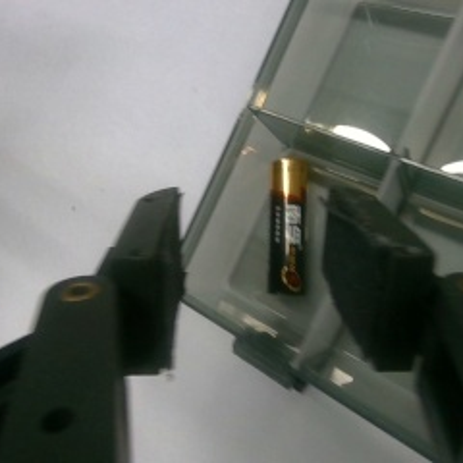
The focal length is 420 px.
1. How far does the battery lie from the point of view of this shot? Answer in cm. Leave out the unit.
15.2
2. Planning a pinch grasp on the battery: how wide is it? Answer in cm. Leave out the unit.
1.2
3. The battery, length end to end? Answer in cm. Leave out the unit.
4.8
